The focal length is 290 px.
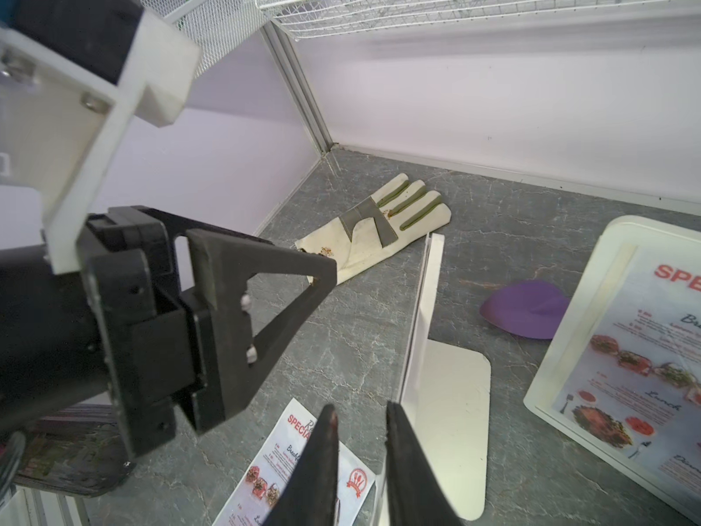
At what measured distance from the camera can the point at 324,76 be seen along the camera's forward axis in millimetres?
577

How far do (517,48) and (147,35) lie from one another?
0.42m

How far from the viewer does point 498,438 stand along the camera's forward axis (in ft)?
0.98

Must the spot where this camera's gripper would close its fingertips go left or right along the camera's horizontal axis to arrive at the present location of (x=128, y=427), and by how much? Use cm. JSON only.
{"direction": "left", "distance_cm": 7.5}

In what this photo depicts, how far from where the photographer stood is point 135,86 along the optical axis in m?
0.09

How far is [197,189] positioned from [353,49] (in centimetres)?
35.6

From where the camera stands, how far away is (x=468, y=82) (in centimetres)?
41.5

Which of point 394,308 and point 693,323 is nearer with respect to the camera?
point 693,323

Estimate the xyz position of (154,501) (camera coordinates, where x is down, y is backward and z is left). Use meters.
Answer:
(0.283, -0.391, 0.250)

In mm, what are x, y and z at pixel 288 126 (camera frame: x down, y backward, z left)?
(-279, -640, 133)

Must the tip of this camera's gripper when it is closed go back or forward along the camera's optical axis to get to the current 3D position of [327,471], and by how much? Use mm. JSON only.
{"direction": "back", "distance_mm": 25}

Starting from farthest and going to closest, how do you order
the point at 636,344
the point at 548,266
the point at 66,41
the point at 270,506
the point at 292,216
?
the point at 292,216, the point at 548,266, the point at 270,506, the point at 636,344, the point at 66,41

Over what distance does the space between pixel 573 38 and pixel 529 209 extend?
0.20 meters

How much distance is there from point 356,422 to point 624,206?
17.23 inches

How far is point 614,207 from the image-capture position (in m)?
0.39

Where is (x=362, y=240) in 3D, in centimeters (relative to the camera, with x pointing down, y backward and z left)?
(-3.7, -49.5, -2.1)

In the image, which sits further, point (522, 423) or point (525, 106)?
point (525, 106)

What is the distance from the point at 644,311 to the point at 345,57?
1.764 feet

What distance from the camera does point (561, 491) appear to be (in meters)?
0.26

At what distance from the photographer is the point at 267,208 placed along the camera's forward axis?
2.134 ft

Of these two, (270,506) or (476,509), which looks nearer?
(476,509)

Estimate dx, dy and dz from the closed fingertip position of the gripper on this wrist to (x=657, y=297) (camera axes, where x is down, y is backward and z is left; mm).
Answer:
(-29, -72, -178)

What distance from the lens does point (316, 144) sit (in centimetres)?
70.0

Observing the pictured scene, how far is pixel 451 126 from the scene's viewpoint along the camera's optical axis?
0.48 metres

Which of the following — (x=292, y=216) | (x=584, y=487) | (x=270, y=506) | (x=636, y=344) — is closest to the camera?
(x=636, y=344)

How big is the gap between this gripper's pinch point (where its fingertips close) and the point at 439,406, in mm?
274

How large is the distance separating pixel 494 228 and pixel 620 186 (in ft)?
0.54
